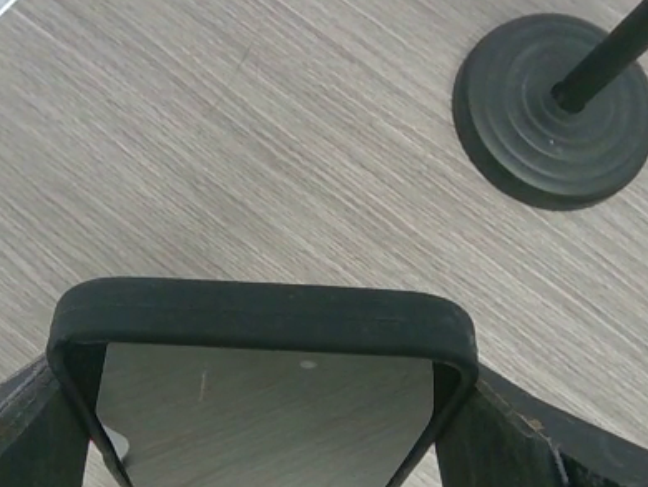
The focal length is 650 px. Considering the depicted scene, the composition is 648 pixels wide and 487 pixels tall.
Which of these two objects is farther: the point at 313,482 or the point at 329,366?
the point at 313,482

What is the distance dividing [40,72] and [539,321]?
0.943 feet

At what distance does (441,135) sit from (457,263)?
71 millimetres

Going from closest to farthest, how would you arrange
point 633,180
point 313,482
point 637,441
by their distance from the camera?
point 313,482
point 637,441
point 633,180

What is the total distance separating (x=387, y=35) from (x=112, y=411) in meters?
0.299

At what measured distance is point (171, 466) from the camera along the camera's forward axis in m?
0.153

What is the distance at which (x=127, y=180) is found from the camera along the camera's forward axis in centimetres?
32.5

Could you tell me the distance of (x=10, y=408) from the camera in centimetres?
9.9

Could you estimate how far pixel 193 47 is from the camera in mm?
352

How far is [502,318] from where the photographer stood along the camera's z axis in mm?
338

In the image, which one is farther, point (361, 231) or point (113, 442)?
point (361, 231)

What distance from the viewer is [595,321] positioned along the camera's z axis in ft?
1.136

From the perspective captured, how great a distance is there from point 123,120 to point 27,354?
127 mm

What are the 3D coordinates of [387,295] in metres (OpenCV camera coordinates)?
(0.011, 0.009, 0.111)

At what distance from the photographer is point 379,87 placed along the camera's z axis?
14.30 inches

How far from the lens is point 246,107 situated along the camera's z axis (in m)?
0.347

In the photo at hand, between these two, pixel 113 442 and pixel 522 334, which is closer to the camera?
pixel 113 442

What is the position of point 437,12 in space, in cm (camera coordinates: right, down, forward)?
(6.4, -13.0, 38.2)

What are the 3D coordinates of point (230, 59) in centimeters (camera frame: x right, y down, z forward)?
(-5.1, -9.8, 35.3)

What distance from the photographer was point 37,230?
31.0cm

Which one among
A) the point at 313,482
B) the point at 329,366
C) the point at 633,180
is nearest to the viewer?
the point at 329,366

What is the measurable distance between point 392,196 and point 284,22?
114 mm

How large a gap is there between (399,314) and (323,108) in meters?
0.260
